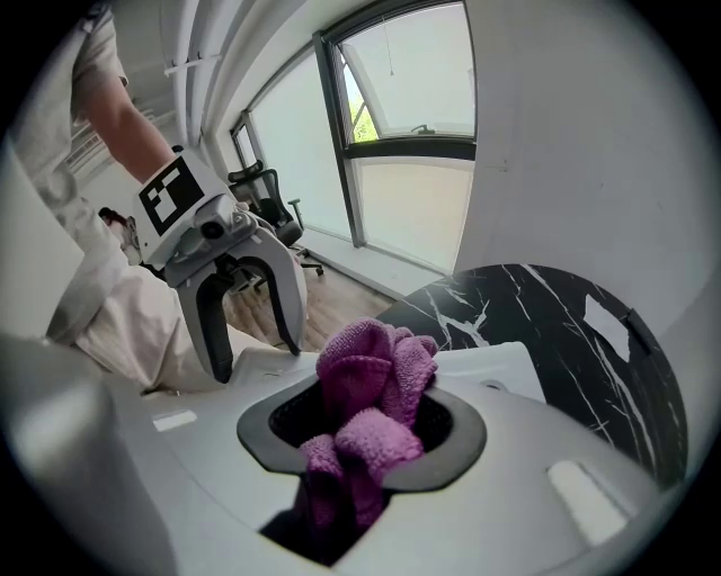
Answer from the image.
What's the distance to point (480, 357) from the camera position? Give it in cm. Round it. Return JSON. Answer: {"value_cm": 11}
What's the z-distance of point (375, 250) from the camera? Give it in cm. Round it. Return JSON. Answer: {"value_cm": 147}
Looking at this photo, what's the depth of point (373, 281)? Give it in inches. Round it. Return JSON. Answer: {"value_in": 49}
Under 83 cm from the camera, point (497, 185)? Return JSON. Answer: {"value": true}
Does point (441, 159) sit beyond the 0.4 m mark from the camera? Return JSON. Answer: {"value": true}
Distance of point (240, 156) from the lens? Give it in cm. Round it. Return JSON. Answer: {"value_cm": 210}
